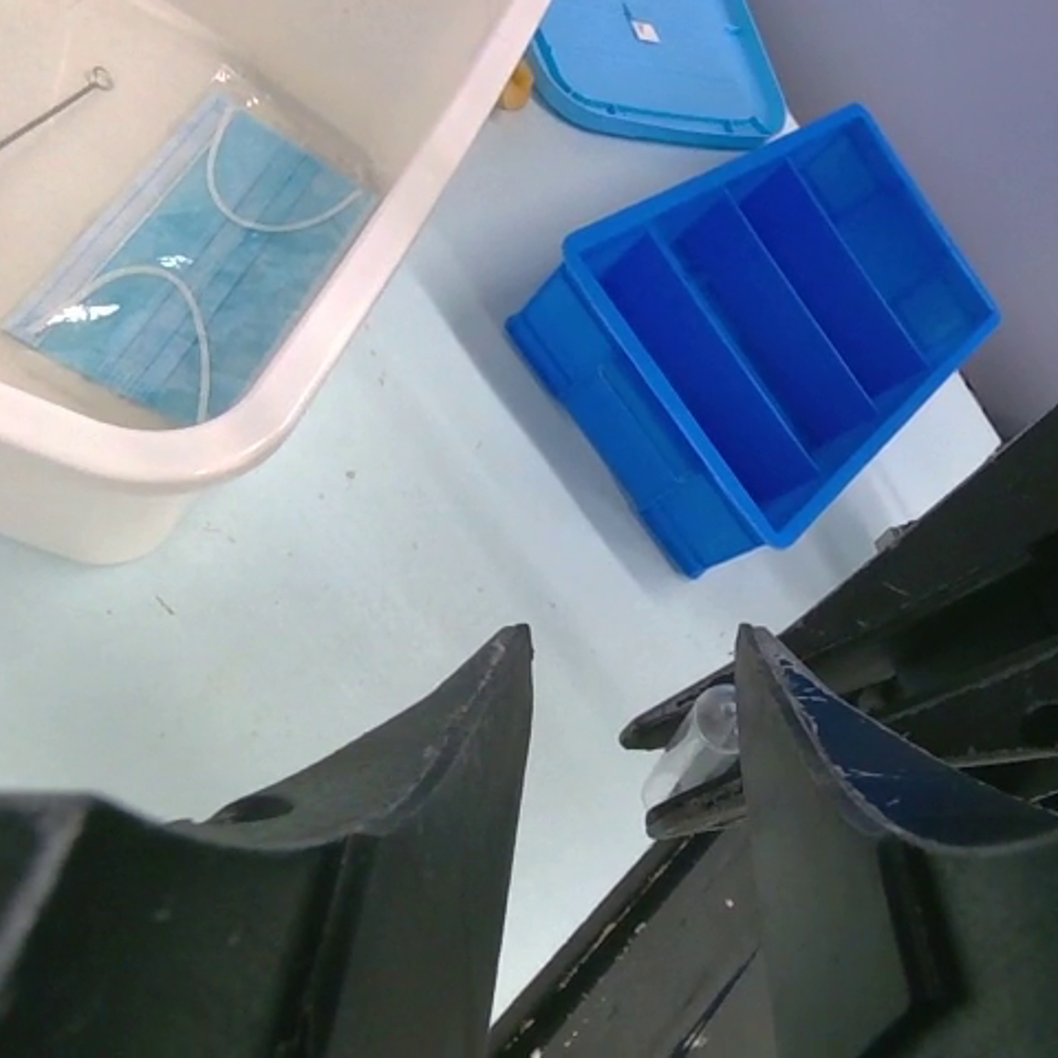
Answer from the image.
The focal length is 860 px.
Is the width of the blue tray near (746,329) above 300 mm? Return a boolean.
false
Where along the depth axis is the blue tray near (746,329), counting from the camera? Tell me briefly.
599 mm from the camera.
From this vantage point, how far off is the lid? Tell me briefly.
That's 657 mm.
